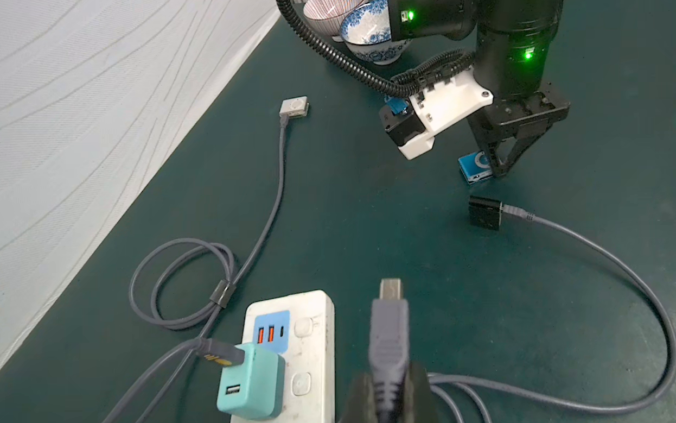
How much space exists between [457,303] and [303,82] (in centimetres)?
41.8

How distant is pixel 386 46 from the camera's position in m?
0.498

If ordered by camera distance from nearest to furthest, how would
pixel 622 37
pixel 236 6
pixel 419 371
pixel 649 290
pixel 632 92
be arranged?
pixel 419 371 → pixel 649 290 → pixel 632 92 → pixel 622 37 → pixel 236 6

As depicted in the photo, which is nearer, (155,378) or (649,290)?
(649,290)

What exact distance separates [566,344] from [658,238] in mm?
121

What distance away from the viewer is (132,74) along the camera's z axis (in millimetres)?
550

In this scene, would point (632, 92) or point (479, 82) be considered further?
point (632, 92)

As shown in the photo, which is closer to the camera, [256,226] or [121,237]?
[256,226]

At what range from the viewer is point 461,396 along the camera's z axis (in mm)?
279

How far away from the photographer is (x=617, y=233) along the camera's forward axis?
299 mm

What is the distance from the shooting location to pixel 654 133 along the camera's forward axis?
1.099 feet

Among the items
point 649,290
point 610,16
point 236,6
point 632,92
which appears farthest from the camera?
point 236,6

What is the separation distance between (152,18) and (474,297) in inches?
22.82

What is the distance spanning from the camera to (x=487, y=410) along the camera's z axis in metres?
0.268

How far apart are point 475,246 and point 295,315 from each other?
0.575ft

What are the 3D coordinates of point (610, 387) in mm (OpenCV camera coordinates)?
(193, 116, 248)

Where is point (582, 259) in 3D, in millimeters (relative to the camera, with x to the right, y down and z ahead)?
(211, 39, 298)

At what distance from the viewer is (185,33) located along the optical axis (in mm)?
610

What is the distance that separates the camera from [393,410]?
8.8 centimetres

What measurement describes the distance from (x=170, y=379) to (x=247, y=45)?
0.572 meters

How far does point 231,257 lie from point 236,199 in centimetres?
9.1

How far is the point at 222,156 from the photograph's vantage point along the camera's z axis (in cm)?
54.8

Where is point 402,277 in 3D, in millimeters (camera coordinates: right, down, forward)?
(63, 58, 349)
